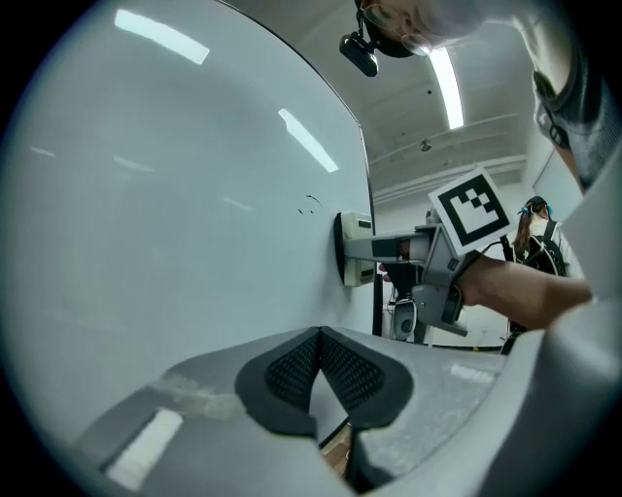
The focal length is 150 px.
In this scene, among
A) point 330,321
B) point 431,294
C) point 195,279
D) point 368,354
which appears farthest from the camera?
point 330,321

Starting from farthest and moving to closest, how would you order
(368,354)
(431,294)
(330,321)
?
(330,321) > (431,294) > (368,354)

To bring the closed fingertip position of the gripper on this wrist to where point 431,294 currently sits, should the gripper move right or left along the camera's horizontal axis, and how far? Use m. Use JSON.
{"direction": "right", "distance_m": 0.115}

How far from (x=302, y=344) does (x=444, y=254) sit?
0.456 ft

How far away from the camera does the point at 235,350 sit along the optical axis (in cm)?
6.4

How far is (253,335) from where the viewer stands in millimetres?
110

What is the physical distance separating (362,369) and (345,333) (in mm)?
29

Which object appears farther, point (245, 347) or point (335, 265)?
point (335, 265)

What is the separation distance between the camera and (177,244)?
7.8 centimetres

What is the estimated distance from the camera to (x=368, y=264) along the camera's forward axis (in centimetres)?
20.4

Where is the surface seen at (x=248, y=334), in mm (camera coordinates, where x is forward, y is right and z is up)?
(107, -54, -71)

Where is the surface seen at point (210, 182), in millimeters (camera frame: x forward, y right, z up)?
(96, -80, 53)

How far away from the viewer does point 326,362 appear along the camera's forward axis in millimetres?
89

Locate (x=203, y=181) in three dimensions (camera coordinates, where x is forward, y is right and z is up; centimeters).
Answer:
(9.2, -8.4, 5.4)

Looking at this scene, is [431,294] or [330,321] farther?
[330,321]

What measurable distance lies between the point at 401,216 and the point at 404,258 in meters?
2.649

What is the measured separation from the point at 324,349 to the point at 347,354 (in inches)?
1.04

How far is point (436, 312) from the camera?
12.0cm

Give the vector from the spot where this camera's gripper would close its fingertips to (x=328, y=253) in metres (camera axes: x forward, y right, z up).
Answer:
(0.087, 0.013, 0.048)

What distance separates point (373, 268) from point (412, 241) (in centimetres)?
8.7

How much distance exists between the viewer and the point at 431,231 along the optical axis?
11.8 cm

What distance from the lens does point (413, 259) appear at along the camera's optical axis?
132 millimetres

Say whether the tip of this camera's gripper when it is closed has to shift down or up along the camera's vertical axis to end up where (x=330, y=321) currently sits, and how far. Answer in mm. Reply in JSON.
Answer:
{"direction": "down", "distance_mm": 45}

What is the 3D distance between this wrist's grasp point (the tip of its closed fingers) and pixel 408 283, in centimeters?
13.9

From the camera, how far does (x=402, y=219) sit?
2.263m

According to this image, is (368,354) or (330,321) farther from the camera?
(330,321)

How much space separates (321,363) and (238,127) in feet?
0.740
